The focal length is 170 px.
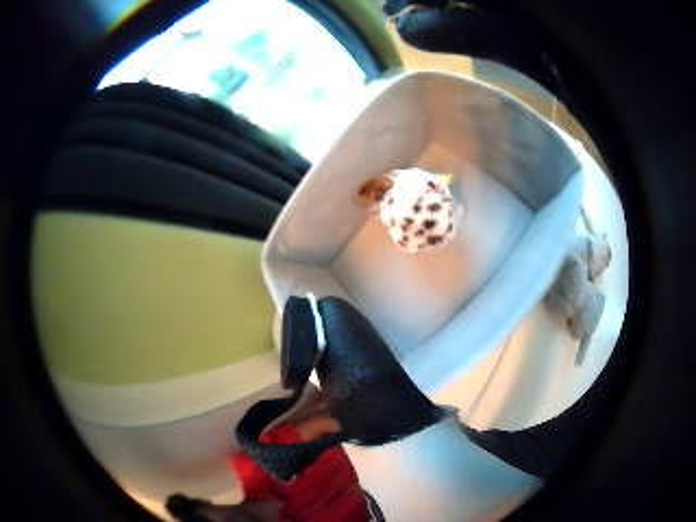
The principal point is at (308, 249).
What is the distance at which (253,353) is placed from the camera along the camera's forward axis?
1.337 feet

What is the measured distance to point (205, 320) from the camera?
0.320 metres

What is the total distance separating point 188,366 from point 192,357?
0.088 ft

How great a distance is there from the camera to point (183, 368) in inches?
10.76

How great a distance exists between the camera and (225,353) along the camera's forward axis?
35.0 centimetres

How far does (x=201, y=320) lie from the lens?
0.313 metres

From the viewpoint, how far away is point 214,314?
1.097 feet

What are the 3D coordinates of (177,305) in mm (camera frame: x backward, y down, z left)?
(-277, 114, 268)

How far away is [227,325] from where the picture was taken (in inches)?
14.06

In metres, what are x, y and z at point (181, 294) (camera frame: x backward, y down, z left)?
(-0.284, 0.092, 0.259)

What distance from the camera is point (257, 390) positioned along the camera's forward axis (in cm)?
28.9

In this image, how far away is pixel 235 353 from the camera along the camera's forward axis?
1.219 feet

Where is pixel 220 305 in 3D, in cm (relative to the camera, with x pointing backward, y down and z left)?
(-34.6, 12.8, 20.1)
